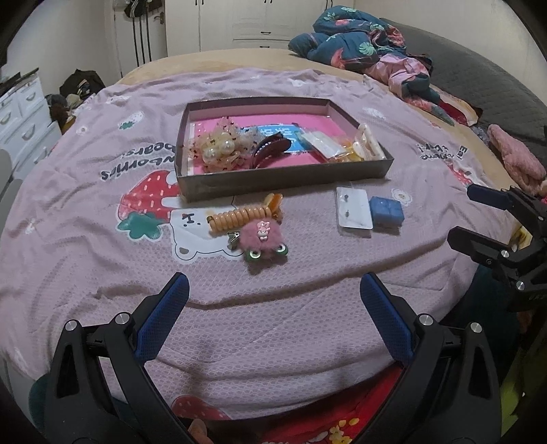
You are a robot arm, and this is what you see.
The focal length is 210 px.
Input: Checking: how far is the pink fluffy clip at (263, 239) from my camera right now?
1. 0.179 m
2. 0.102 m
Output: 1
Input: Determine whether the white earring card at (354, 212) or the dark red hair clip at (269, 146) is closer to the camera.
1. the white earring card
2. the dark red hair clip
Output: 1
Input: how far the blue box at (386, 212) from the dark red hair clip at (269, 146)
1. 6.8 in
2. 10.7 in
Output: 1
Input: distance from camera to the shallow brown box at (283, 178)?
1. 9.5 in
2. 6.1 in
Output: 1
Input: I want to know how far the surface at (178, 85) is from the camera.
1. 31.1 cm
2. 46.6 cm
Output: 2
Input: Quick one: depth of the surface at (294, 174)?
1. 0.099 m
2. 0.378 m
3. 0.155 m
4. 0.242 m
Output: 4
